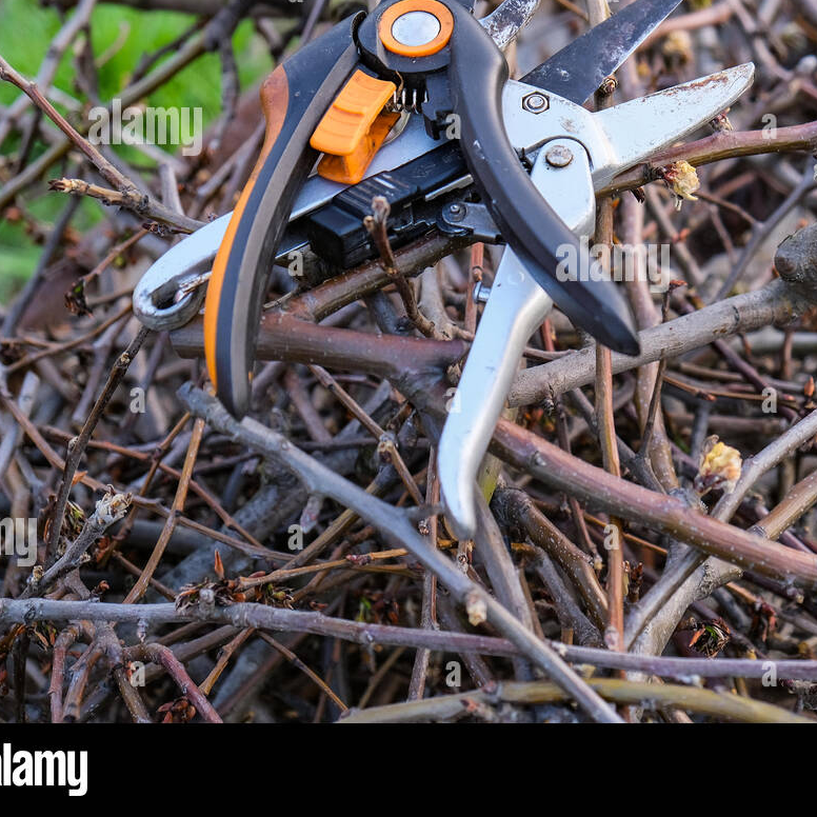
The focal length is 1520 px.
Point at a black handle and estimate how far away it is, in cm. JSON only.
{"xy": [270, 207], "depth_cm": 46.4}
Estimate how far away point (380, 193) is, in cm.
48.4
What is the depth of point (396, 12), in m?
0.50
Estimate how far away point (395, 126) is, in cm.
52.0
